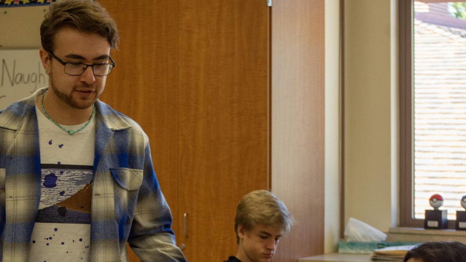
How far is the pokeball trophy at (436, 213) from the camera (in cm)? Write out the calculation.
Opposite edges: (437, 194), (435, 229)
Actual span ≈ 21.3 cm
Span in pixels = √((437 - 435)² + (229 - 194)²) = 35 px
Focal length ≈ 670 px
Depth = focal length × actual span / span in pixels = 670 × 21.3 / 35 = 407.7 cm
